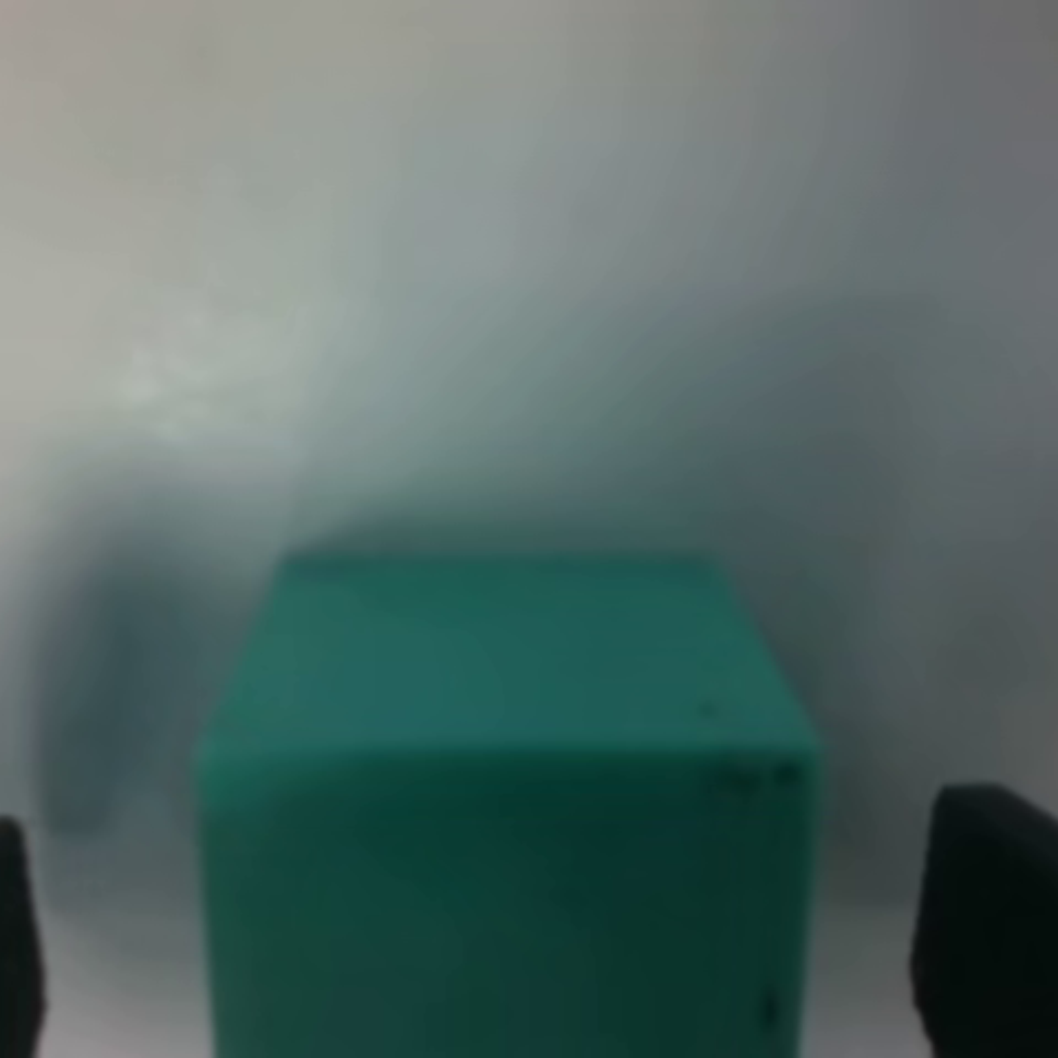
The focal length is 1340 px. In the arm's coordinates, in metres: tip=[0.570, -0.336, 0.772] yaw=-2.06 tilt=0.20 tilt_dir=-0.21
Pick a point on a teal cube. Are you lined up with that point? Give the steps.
Teal cube: pixel (501, 752)
Spot straight below the gripper: (446, 865)
Gap right in the picture ≈ 0.003 m
Gap up in the picture ≈ 0.021 m
Picture right, in the arm's axes = (cos(yaw), sin(yaw)) = (cos(-2.06), sin(-2.06)) = (-0.470, -0.883)
Picture up, in the arm's axes = (-sin(yaw), cos(yaw)) = (0.883, -0.470)
Move = gap right × picture right + gap up × picture up = 0.003 × (-0.470, -0.883) + 0.021 × (0.883, -0.470) = (0.017, -0.013) m
Goal = tip + move = (0.570, -0.336) + (0.017, -0.013) = (0.587, -0.349) m
Length of the move = √(0.017² + (-0.013)²) = 0.021 m
Lined up (within 0.02 m)? 0.021 ≥ 0.02, so no
